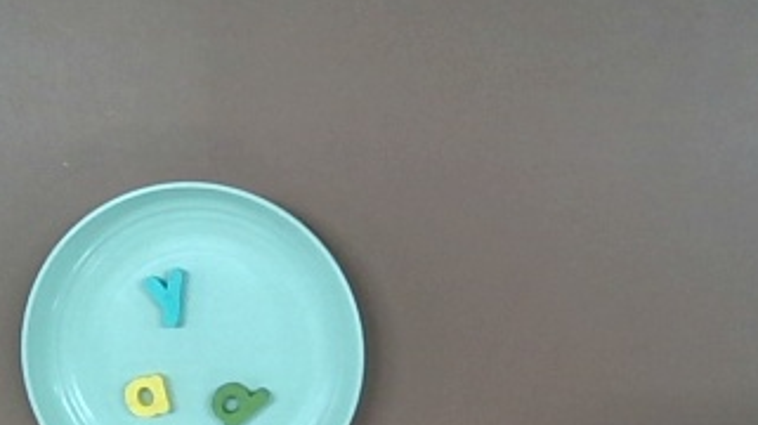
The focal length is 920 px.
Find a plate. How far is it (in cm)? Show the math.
Position in the image: (270, 319)
Edges: (22, 351), (362, 351)
Size in pixels = 362 − 22 = 340 px
Real size ≈ 19.8 cm
Distance from the camera = focal length × real size / size in pixels = 920 × 19.8 / 340 = 53.6 cm
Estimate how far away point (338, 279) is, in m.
0.521
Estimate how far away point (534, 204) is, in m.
0.535
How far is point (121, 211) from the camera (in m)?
0.524
